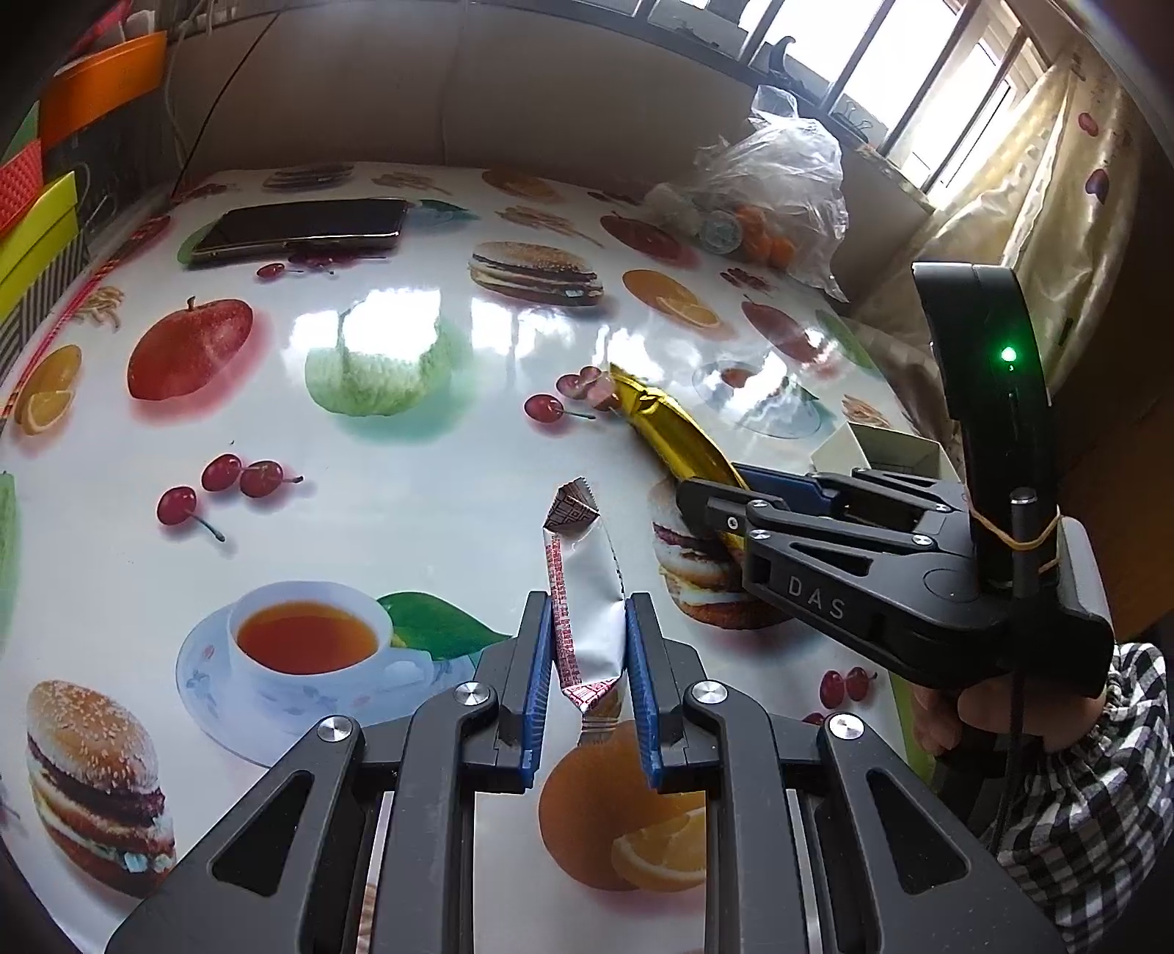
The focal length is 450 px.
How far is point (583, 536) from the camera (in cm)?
12.3
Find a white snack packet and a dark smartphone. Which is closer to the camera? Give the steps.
White snack packet: at (580, 558), depth ≈ 12.1 cm
Dark smartphone: at (332, 223), depth ≈ 23.7 cm
Comparison: 12.1 < 23.7
Answer: white snack packet
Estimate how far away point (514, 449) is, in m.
0.19
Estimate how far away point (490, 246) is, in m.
0.28
